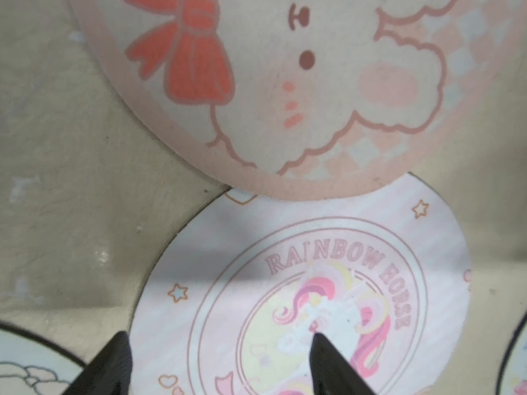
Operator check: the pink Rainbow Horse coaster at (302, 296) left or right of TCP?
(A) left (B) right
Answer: (B)
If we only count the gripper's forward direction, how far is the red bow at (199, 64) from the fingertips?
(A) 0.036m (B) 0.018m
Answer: (A)
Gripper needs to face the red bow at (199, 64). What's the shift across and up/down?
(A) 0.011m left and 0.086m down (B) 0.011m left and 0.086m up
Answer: (B)
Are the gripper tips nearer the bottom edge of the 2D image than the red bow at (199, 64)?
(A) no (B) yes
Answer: (B)
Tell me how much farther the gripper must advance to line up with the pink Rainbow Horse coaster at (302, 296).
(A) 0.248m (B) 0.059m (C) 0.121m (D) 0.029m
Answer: (D)
